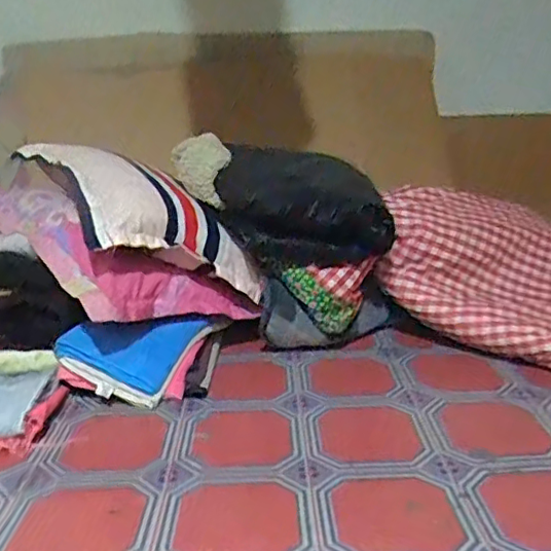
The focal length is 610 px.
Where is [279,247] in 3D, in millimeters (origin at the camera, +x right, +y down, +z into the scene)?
(6, -45, 980)

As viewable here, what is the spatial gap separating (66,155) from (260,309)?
42.8 centimetres

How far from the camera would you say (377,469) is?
2.383 feet

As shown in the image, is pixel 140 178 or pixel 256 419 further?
pixel 140 178

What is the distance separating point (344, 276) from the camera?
3.285ft

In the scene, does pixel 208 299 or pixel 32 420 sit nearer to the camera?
pixel 32 420

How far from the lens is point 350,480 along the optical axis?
0.698m

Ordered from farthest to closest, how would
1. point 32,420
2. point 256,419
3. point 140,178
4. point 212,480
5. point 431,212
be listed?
point 431,212 → point 140,178 → point 256,419 → point 32,420 → point 212,480

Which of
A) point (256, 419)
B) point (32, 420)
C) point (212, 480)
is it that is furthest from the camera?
point (256, 419)

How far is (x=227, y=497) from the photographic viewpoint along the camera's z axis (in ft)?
2.275

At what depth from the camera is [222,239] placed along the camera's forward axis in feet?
3.244

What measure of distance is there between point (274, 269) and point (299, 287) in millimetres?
49

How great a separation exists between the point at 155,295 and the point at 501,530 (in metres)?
0.551

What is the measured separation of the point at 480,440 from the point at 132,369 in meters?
0.510

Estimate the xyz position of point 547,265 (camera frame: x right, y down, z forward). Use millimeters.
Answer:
(507, -18, 1142)

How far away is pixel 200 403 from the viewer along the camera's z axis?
35.33 inches

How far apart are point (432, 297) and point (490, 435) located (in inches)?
10.95

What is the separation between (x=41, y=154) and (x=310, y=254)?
0.544 meters

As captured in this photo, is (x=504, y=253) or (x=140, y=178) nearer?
(x=140, y=178)

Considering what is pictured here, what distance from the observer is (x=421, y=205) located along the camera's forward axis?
3.712 ft

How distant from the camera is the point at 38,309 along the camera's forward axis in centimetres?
96.6

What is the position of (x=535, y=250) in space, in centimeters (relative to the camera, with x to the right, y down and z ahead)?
(48.8, -4.7, 115.4)

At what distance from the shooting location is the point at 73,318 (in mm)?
958
